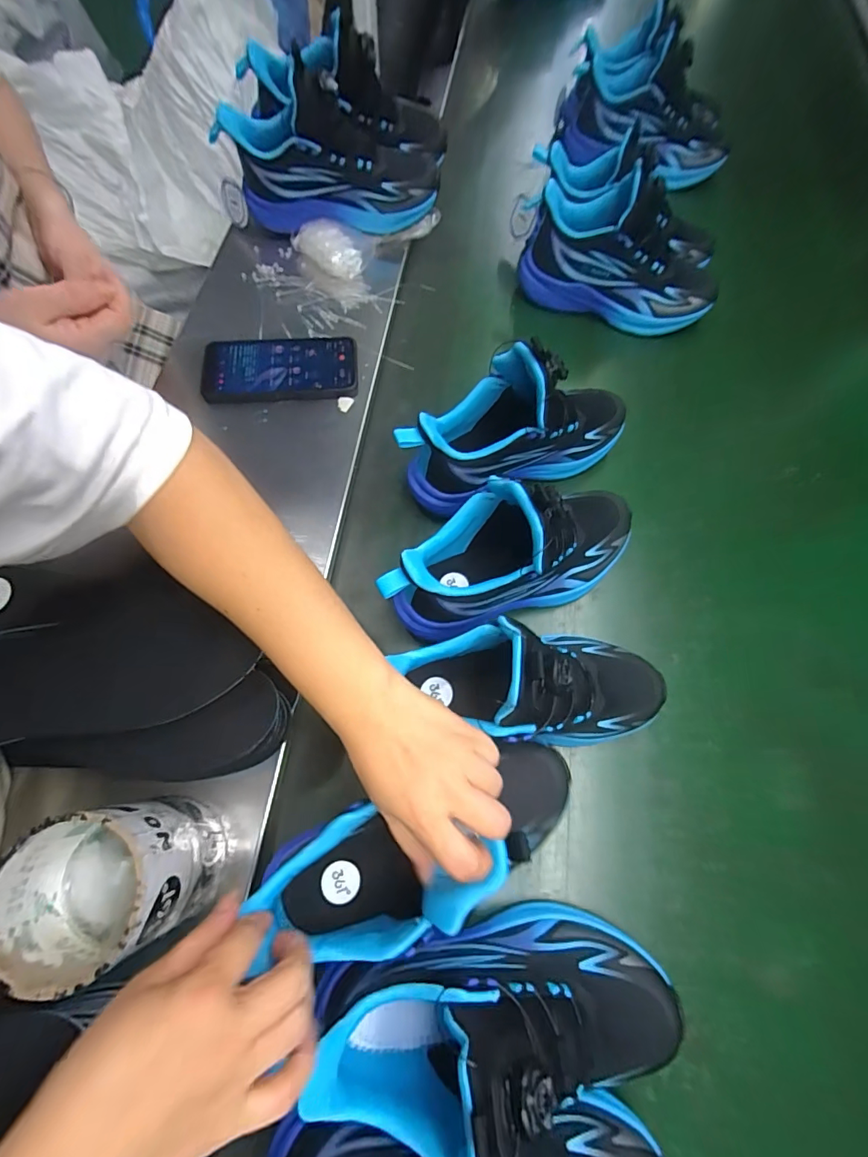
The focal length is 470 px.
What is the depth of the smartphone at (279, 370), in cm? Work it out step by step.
Edges: (201, 373), (357, 367)
True size parallel to the image plane ≈ 17.2 cm
Size in pixels = √((357 − 201)² + (373 − 367)²) = 156 px
Depth = focal length × true size / size in pixels = 470 × 17.2 / 156 = 51.8 cm
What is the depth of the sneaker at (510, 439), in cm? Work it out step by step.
Edges: (435, 516), (601, 389)
True size parallel to the image plane ≈ 20.2 cm
Size in pixels = √((601 − 435)² + (516 − 389)²) = 209 px
Depth = focal length × true size / size in pixels = 470 × 20.2 / 209 = 45.4 cm
